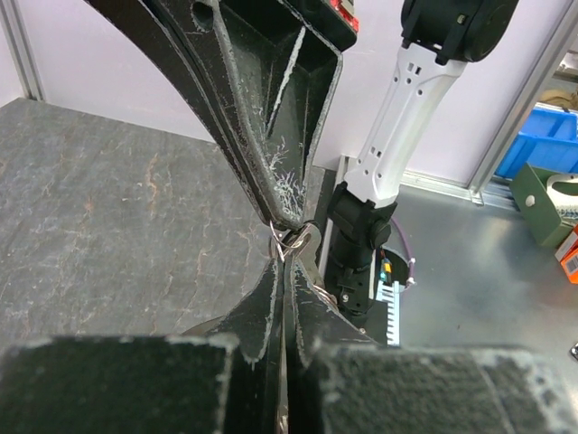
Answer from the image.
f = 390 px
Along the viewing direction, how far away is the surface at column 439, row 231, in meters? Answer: 0.724
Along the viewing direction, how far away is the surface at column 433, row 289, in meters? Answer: 0.618
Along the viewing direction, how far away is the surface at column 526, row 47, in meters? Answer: 0.655
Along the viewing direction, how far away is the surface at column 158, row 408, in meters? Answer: 0.030
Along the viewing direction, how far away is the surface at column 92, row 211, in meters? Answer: 0.639
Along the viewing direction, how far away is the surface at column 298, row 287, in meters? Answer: 0.110
